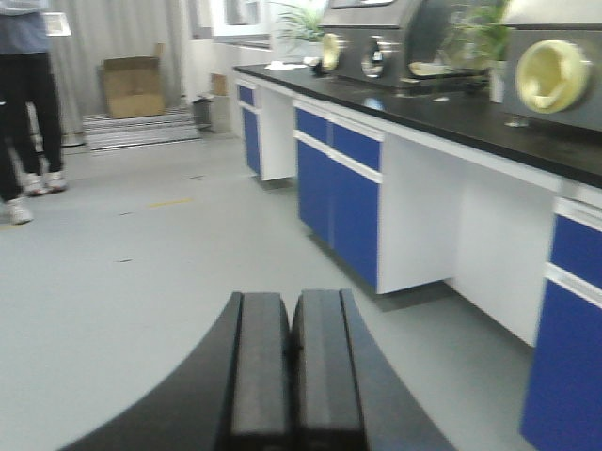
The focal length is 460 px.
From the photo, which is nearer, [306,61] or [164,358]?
[164,358]

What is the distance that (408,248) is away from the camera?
1658 millimetres

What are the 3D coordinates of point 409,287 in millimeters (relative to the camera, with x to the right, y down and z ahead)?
(476, 335, 1862)

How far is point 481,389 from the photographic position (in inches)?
53.04

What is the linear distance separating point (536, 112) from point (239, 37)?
7.863 ft

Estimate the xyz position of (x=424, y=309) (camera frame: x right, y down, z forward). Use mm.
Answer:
(494, 389, 1719)

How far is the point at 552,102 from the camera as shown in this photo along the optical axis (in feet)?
3.210

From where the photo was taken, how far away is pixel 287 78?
2.303m

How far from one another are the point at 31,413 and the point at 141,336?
40.2 centimetres

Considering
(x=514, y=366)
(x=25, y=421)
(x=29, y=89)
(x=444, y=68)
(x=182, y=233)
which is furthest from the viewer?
(x=29, y=89)

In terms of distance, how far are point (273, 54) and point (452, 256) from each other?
1.991m

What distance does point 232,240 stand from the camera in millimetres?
2352

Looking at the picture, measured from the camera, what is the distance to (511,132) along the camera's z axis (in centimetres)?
108.6

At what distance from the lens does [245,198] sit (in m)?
2.909

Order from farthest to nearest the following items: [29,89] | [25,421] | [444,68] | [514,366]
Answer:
[29,89] > [444,68] > [514,366] > [25,421]

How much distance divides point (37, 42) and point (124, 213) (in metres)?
1.152

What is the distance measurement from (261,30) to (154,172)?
130.2 centimetres

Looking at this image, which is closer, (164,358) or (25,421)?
(25,421)

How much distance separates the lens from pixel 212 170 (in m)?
3.479

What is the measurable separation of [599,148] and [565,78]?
0.514 ft

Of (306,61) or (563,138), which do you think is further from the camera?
(306,61)

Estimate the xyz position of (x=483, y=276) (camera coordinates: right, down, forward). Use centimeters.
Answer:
(68.2, 25.5, 164.7)

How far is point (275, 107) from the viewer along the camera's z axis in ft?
9.170
